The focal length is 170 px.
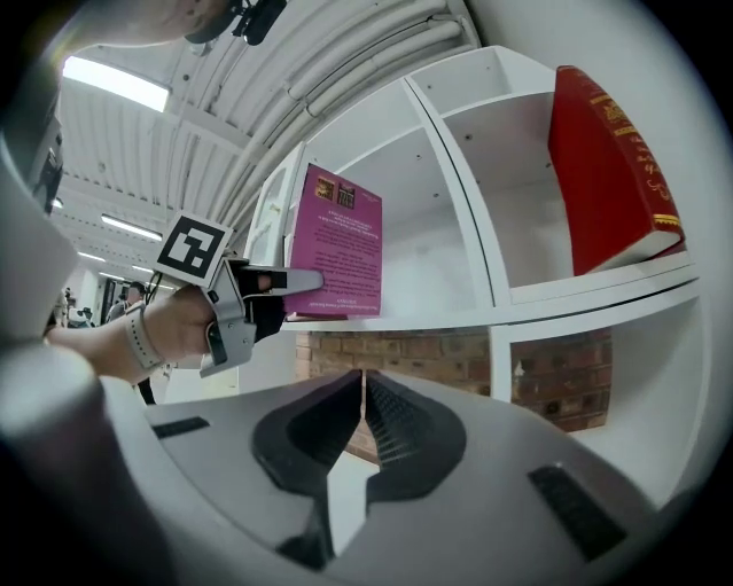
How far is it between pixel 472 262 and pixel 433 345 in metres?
0.349

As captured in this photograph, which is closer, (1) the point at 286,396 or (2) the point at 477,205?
(1) the point at 286,396

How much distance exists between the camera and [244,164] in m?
1.211

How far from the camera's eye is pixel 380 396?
0.090m

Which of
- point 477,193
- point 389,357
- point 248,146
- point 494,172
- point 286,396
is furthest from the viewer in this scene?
point 248,146

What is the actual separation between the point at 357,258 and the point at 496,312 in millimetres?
210

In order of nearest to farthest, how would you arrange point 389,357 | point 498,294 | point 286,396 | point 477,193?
point 286,396
point 498,294
point 477,193
point 389,357

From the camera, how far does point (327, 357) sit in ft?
2.195

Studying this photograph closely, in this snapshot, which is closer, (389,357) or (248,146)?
(389,357)

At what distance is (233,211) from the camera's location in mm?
1652

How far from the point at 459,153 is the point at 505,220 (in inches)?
10.12

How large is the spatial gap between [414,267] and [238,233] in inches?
104.99

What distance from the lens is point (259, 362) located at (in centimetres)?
55.8

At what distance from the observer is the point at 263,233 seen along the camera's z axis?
19.55 inches

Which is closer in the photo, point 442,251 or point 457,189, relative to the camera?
point 457,189

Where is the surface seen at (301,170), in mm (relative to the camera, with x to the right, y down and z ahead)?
(-217, -404, 478)

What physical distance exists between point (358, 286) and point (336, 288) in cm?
3.9

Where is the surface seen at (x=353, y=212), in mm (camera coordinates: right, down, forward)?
(-22, -141, 286)

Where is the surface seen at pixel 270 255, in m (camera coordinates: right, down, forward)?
(-0.247, -0.096, 0.403)

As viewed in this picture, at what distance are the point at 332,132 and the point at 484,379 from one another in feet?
2.850

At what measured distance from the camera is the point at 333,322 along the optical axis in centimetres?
25.6

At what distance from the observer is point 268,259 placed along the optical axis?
0.401 m

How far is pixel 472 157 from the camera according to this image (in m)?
0.258
